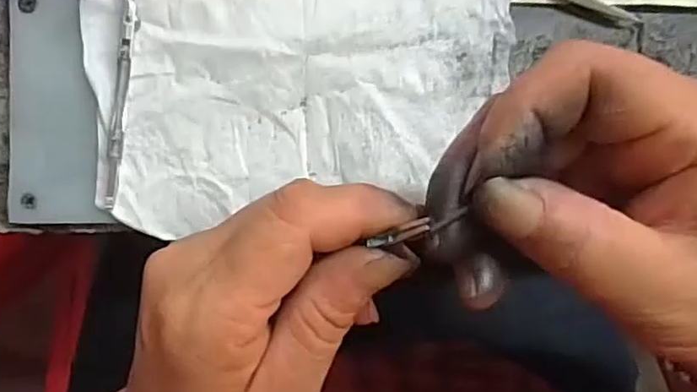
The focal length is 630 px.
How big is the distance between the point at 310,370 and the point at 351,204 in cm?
5.2

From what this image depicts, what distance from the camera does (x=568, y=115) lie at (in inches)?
6.31

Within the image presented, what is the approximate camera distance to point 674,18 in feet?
0.948

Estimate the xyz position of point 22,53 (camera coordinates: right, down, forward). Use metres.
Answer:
(-0.129, -0.056, 0.241)

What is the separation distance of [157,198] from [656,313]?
182 millimetres

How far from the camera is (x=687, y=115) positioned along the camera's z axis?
0.157 meters

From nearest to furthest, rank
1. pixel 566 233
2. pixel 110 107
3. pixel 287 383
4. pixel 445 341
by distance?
1. pixel 566 233
2. pixel 287 383
3. pixel 110 107
4. pixel 445 341

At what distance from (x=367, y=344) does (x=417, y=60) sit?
0.589ft

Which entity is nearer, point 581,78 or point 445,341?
point 581,78

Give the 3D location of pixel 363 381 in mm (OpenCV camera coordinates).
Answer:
(8, 106, 365)

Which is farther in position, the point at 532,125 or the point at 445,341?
the point at 445,341

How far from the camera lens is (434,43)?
0.265 meters

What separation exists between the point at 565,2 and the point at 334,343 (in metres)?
0.185

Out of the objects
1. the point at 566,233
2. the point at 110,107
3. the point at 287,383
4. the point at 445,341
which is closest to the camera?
the point at 566,233

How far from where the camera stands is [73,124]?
0.247 meters

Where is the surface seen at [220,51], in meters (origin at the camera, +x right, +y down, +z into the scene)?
(-0.051, -0.058, 0.248)

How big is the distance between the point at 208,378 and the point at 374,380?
210 millimetres

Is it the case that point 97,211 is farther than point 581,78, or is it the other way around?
point 97,211

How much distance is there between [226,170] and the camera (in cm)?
25.9

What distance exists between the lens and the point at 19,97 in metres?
0.244

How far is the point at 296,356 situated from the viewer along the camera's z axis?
18.5 centimetres

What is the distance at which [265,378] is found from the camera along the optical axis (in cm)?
18.4

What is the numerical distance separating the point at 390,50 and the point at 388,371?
194 mm
